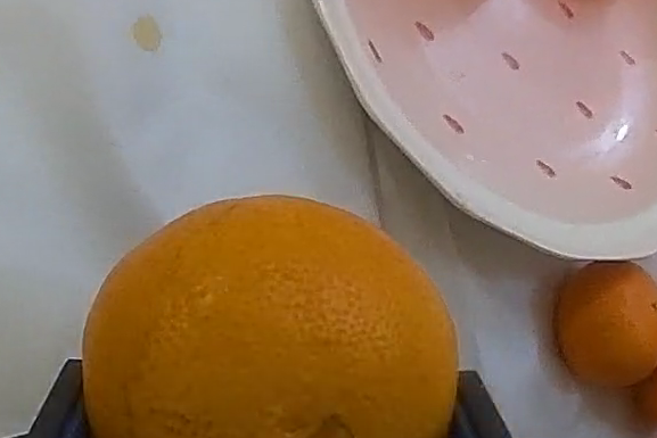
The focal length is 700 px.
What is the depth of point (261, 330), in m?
0.090
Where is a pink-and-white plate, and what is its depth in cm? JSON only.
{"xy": [579, 118], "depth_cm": 24.8}
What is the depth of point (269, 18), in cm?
20.5
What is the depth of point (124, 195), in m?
0.176
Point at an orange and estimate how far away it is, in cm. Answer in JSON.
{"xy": [268, 355], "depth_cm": 8.9}
